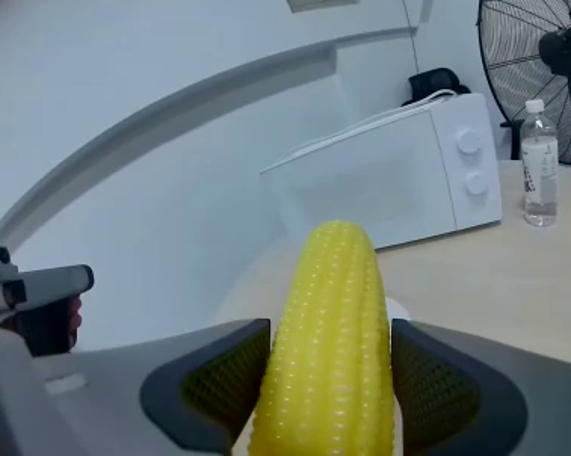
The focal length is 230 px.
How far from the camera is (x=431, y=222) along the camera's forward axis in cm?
38.0

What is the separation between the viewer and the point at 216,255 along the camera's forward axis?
1.315 m

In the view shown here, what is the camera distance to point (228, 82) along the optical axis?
43.15 inches

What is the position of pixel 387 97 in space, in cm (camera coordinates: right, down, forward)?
(59.9, -80.5, 116.6)

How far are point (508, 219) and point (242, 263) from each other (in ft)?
4.146

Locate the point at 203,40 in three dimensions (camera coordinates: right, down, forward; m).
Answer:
(-0.433, -0.871, 0.885)

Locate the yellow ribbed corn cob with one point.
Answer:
[330,391]

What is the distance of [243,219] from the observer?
4.251ft

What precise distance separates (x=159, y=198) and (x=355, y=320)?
1317 millimetres

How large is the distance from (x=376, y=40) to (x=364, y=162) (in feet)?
4.226

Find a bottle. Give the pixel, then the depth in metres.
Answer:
(540,184), 0.229 metres

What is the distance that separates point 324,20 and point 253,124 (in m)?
0.702

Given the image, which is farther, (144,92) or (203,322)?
(203,322)

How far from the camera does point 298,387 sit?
0.067m

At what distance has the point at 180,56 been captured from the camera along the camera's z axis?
0.890 metres

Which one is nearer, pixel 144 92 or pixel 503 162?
pixel 503 162

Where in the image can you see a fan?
(568, 50)

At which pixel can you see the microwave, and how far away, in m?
(382, 191), 0.393 m

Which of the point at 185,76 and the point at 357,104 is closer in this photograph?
the point at 185,76

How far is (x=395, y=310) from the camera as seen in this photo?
31.6 cm

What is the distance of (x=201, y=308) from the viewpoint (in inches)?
53.92
